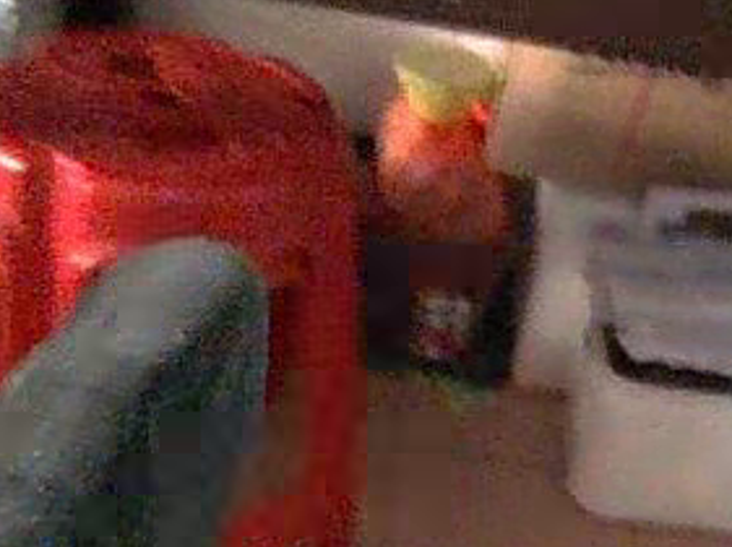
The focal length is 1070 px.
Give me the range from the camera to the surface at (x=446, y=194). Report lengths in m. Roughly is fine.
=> ~1.22 m.
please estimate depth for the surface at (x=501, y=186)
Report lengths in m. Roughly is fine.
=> ~1.23 m.
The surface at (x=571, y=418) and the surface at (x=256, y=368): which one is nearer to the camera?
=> The surface at (x=256, y=368).
